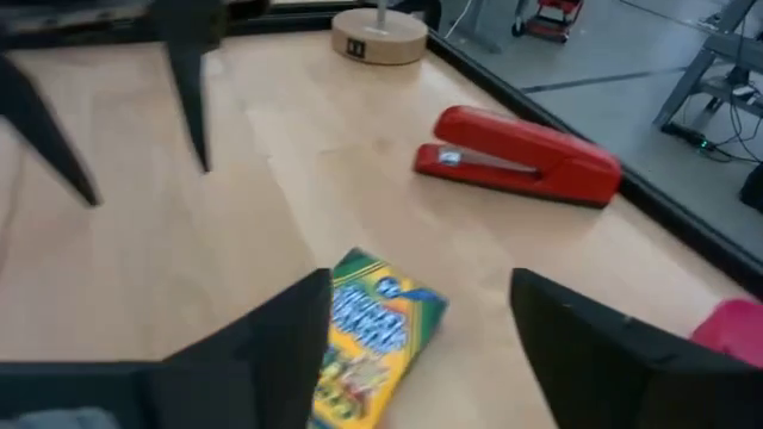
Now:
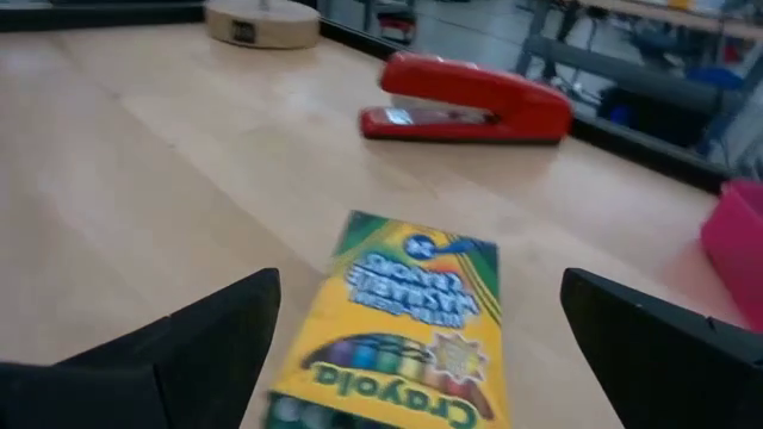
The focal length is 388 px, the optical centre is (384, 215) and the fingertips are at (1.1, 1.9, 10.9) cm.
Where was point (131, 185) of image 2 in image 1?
[232, 187]
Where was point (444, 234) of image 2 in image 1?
[412, 281]
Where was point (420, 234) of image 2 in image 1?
[393, 277]
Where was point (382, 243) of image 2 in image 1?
[363, 278]
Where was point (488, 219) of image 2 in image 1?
[481, 272]
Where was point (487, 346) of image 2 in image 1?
[393, 371]
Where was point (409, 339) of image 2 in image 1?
[344, 351]
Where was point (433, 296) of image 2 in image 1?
[377, 327]
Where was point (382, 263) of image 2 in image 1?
[356, 293]
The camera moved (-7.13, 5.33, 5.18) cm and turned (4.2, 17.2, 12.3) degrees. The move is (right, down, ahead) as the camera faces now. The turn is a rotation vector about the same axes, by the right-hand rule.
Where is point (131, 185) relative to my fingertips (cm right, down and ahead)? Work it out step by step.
Match in image 1: (232, 187)
Lens distortion: small
With the camera's turn undone = (232, 187) rotated by (-4.2, -17.2, -12.3) degrees = (75, 266)
Parallax in y = 266 - 185 = 81 px
Pixels from centre = 266 - 215 = 51 px
Depth = (focal length × move down - pixels from centre × move ahead) / parallax = (388 × 5.33 - 51 × 5.18) / 81 = (2068.04 - 264.18) / 81 = 1803.86 / 81 = 22.3 cm
Right of the camera ≈ -14.7 cm
Down from the camera ≈ -1.8 cm
Offset = (right, down, depth) - fingertips = (-14.7, -1.8, 22.3) - (1.1, 1.9, 10.9) = (-15.8, -3.7, 11.4) cm
Between the fingers? no
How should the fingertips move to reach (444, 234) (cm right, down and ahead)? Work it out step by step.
Match in image 1: (412, 281)
Lens distortion: small
With the camera's turn undone = (412, 281) rotated by (-4.2, -17.2, -12.3) degrees = (312, 317)
Parallax in x = 312 - 444 = -132 px
Pixels from centre = 312 - 384 = -72 px
Depth = (focal length × move right - pixels from centre × move ahead) / parallax = (388 × (-7.13) - (-72) × 5.18) / (-132) = (-2766.44 - (-372.96)) / (-132) = -2393.48 / (-132) = 18.1 cm
Right of the camera = (x - centre x) × depth / focal length = (444 - 384) × 18.1 / 388 = 2.8 cm
Down from the camera = (y - centre y) × depth / focal length = (234 - 215) × 18.1 / 388 = 0.9 cm
Offset = (right, down, depth) - fingertips = (2.8, 0.9, 18.1) - (1.1, 1.9, 10.9) = (1.7, -1.0, 7.2) cm
Between the fingers? no
